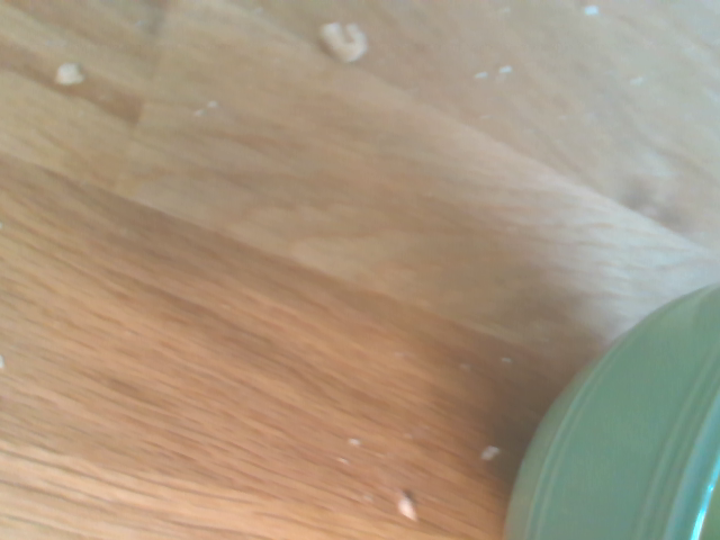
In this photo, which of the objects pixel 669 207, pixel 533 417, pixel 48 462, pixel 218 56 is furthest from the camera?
pixel 669 207

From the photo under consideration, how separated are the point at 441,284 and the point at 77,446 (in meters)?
0.086

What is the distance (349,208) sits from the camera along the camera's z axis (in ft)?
0.512

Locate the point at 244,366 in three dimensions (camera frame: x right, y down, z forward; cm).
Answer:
(-2.4, 2.1, 14.1)

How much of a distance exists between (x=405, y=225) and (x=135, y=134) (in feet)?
0.208

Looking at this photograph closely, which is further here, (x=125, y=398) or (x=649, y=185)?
(x=649, y=185)

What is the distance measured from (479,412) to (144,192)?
9.3cm

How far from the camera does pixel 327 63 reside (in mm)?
157

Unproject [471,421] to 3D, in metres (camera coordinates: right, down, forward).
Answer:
(0.027, 0.038, 0.166)

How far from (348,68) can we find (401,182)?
0.029 m

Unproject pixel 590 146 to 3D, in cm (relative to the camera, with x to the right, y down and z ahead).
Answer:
(6.4, -3.3, 19.2)

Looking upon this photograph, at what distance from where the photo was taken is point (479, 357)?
16.8cm

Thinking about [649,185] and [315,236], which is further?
[649,185]

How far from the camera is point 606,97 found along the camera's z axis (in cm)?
19.6

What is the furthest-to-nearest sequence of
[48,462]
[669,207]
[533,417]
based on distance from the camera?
[669,207] > [533,417] > [48,462]

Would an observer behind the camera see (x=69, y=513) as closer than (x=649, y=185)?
Yes

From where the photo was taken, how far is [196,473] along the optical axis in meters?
0.135

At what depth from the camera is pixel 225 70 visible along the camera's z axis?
0.479ft

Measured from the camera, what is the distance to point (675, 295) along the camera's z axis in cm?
20.1

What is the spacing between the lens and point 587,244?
0.188m

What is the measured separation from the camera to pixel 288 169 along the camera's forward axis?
0.493 ft

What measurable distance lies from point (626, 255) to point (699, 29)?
0.267ft

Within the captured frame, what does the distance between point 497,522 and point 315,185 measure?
9.2 cm
